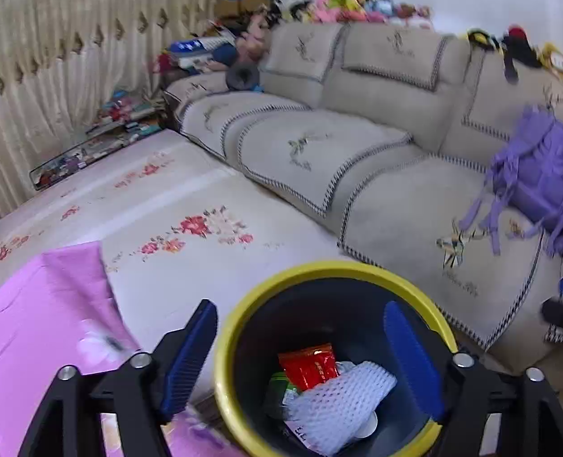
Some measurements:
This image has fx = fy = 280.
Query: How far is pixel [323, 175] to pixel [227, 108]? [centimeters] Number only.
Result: 84.4
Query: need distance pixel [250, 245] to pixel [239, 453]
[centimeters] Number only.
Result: 87.5
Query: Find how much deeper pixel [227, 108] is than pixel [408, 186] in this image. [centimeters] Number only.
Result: 64.9
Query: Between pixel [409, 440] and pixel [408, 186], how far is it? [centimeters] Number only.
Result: 74.5
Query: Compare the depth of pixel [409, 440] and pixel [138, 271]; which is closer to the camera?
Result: pixel [409, 440]
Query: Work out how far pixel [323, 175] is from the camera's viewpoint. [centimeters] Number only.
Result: 92.1
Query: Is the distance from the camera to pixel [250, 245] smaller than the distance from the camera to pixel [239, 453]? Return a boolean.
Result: False
